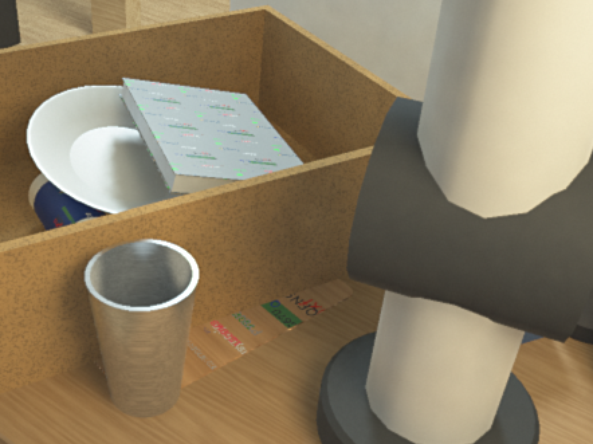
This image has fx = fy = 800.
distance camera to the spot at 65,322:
0.54 m
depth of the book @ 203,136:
0.67 m
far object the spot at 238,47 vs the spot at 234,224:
the spot at 238,47
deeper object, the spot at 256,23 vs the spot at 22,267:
the spot at 256,23
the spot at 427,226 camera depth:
0.40 m
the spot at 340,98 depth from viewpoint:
0.77 m
